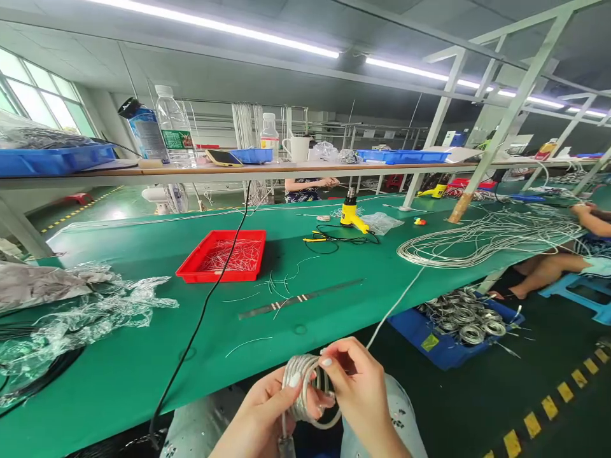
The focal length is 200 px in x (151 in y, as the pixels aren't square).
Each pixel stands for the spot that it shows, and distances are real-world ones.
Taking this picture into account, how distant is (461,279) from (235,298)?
0.750 meters

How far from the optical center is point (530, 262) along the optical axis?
2.134 meters

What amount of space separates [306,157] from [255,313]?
79.5 centimetres

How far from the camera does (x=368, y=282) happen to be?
0.686 metres

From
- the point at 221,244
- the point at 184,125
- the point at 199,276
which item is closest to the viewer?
the point at 184,125

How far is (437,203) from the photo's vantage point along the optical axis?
1927 mm

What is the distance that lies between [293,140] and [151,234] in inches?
39.27

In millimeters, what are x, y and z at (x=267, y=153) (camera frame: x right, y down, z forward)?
(-125, -330, 667)

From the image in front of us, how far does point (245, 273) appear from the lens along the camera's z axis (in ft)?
2.129

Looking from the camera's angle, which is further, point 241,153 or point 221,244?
point 221,244

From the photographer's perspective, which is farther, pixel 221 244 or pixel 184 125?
pixel 221 244

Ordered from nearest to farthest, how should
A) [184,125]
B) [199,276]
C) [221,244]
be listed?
[184,125]
[199,276]
[221,244]

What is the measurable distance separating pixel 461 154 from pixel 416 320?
126.5 cm

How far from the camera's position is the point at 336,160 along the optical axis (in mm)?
798

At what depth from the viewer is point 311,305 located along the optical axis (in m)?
0.580

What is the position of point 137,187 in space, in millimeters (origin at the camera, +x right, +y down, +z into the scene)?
(-3740, -1223, 4449)

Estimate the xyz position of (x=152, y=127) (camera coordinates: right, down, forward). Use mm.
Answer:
(-404, -353, 526)

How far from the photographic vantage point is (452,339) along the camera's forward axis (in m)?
1.022

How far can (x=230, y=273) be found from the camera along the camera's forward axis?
64.7cm

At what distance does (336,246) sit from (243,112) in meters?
2.174

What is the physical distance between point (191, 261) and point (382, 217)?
1.080 m

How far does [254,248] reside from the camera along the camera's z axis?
0.871 meters
